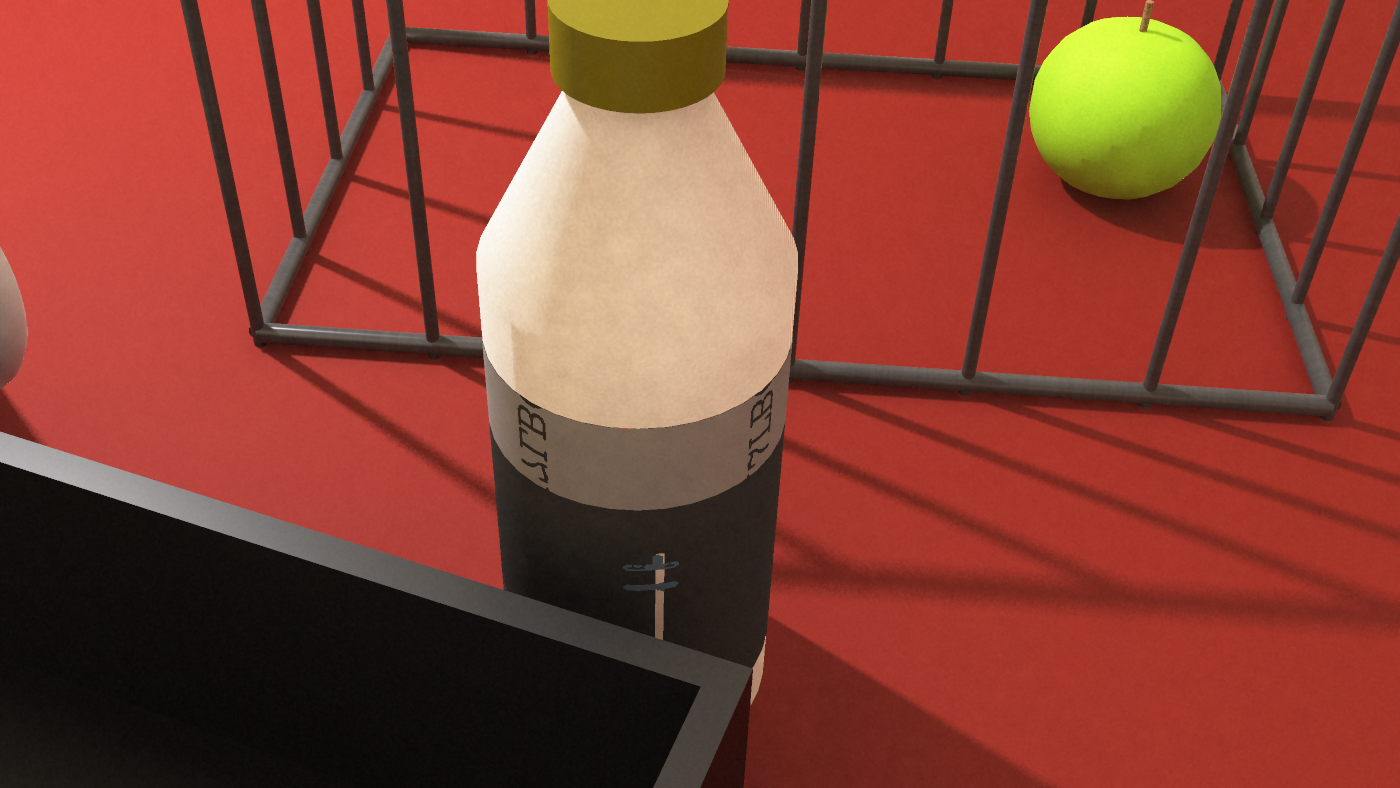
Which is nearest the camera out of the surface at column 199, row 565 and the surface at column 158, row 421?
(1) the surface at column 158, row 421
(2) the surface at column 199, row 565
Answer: 2
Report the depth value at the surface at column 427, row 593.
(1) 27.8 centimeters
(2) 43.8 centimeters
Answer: 1
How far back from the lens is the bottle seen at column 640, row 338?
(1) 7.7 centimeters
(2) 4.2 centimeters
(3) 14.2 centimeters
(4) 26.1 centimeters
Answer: 4
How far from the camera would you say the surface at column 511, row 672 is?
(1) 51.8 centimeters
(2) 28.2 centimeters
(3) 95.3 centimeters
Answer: 2
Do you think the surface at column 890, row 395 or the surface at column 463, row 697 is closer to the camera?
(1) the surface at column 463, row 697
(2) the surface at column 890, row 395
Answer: 1
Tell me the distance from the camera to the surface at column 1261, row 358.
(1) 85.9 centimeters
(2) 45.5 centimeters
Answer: 2
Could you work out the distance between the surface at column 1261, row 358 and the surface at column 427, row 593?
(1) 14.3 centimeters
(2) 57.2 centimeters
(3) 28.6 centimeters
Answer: 3
